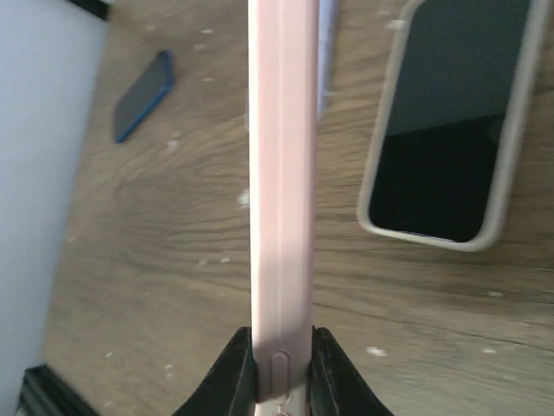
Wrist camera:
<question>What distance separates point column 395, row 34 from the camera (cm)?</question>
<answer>25.2 cm.</answer>
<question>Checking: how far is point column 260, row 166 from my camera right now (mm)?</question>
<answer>66 mm.</answer>
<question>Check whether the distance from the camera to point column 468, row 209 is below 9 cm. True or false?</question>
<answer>False.</answer>
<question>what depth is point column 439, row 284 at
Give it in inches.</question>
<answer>7.8 in.</answer>
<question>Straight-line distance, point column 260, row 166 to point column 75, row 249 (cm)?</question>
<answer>63.9 cm.</answer>
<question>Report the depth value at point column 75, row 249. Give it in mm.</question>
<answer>607 mm.</answer>
